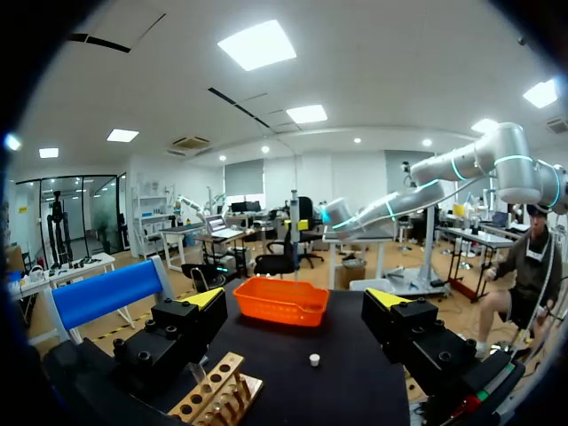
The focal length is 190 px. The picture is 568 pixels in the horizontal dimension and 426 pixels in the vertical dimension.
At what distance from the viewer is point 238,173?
582.1 cm

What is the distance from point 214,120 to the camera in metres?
2.720

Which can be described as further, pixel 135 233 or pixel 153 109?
pixel 135 233

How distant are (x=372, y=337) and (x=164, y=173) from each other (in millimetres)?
5459

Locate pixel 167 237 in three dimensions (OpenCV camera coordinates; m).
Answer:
(-2.620, 0.322, 3.285)

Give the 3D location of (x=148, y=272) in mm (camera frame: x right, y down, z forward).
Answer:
(-298, 105, 294)

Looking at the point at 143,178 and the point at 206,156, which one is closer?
the point at 143,178

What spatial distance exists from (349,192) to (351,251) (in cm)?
208.5

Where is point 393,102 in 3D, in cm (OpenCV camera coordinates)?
(154.0, -183.5, 216.1)

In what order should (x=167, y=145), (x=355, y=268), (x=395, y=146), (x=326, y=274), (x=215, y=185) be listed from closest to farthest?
(x=355, y=268) → (x=326, y=274) → (x=167, y=145) → (x=395, y=146) → (x=215, y=185)

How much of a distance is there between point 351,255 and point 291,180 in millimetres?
3334

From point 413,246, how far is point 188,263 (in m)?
4.990

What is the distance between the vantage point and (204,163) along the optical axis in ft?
17.267

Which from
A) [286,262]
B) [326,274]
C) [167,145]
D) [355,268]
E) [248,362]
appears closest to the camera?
[248,362]

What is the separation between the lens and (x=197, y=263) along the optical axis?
3.273 m

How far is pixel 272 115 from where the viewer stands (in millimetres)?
2893

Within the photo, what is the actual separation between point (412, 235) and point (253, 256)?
145.63 inches

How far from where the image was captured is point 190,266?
123.5cm

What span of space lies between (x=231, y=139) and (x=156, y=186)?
2.224 meters

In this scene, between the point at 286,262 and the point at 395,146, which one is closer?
the point at 286,262

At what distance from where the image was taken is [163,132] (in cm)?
264.9

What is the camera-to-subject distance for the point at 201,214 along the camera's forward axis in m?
2.649

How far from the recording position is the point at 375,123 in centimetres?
310.7
